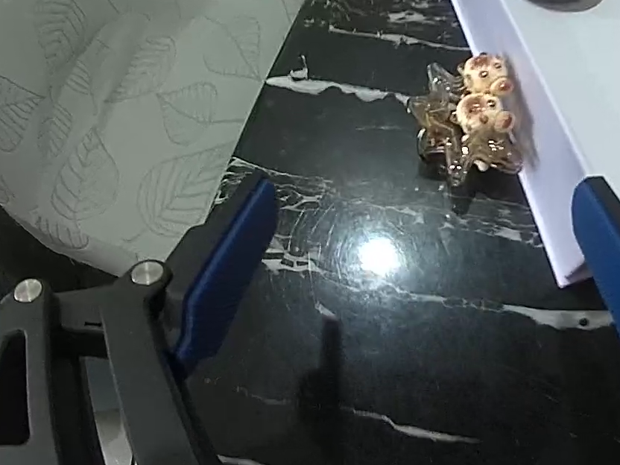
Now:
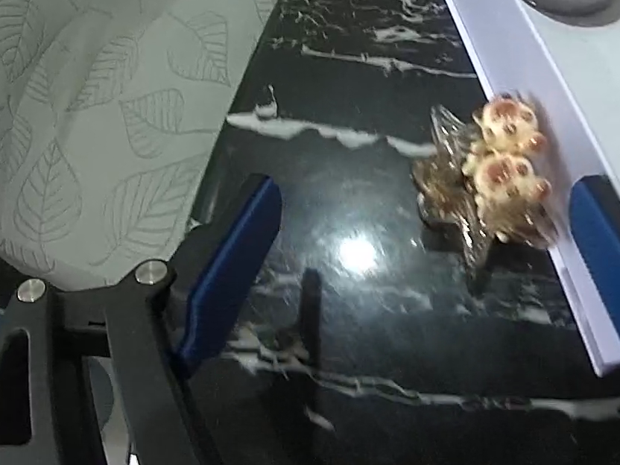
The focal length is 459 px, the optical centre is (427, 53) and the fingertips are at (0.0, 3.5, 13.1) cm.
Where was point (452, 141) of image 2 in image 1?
[443, 89]
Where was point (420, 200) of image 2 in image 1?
[418, 136]
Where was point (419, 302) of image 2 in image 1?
[414, 218]
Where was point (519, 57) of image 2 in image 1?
[501, 37]
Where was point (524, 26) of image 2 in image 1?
[504, 14]
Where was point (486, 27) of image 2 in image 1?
[477, 12]
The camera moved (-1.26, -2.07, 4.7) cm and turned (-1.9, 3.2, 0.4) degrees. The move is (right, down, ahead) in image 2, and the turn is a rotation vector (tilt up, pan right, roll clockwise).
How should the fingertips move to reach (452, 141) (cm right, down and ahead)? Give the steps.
Match in image 1: (443, 89)
Lens distortion: small
With the camera's turn undone = (443, 89) rotated by (1.9, -3.2, -0.4) degrees = (418, 74)
Disparity in y = 74 − 141 = -67 px
Pixels from centre = 74 − 53 = 21 px
Depth = (focal length × move down − pixels from centre × move ahead) / disparity = (459 × (-2.07) − 21 × 4.7) / (-67) = (-950.13 − 98.7) / (-67) = -1048.83 / (-67) = 15.7 cm
Right of the camera = (x − centre x) × depth / focal length = (452 − 427) × 15.7 / 459 = 0.9 cm
Down from the camera = (y − centre y) × depth / focal length = (141 − 53) × 15.7 / 459 = 3.0 cm
From the fingertips = (right, down, depth) − fingertips = (0.9, 3.0, 15.7) − (0.0, 3.5, 13.1) = (0.9, -0.5, 2.6) cm
If I closed now, would that point be between the fingertips? no
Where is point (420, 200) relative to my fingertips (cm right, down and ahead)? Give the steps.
Match in image 1: (418, 136)
Lens distortion: small
With the camera's turn undone = (418, 136) rotated by (1.9, -3.2, -0.4) degrees = (393, 121)
Disparity in y = 121 − 200 = -79 px
Pixels from centre = 121 − 53 = 68 px
Depth = (focal length × move down − pixels from centre × move ahead) / disparity = (459 × (-2.07) − 68 × 4.7) / (-79) = (-950.13 − 319.6) / (-79) = -1269.73 / (-79) = 16.1 cm
Right of the camera ≈ -0.2 cm
Down from the camera ≈ 5.3 cm
From the fingertips = (right, down, depth) − fingertips = (-0.2, 5.3, 16.1) − (0.0, 3.5, 13.1) = (-0.2, 1.8, 3.0) cm
If I closed now, would that point be between the fingertips? no
